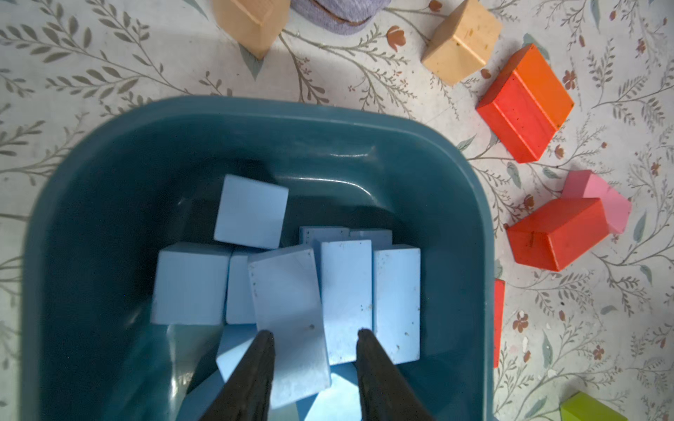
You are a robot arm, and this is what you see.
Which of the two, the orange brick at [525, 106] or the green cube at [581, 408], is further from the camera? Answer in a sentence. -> When the orange brick at [525, 106] and the green cube at [581, 408] are compared by camera distance, the farther is the green cube.
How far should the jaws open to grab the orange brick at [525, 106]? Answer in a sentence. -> The span of the orange brick at [525, 106] from edge to edge is 58mm.
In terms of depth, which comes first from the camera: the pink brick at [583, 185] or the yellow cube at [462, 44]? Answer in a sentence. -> When the pink brick at [583, 185] and the yellow cube at [462, 44] are compared by distance to the camera, the closer is the yellow cube.
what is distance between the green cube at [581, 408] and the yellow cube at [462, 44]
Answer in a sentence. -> A string stretched from the green cube at [581, 408] to the yellow cube at [462, 44] would measure 286mm.
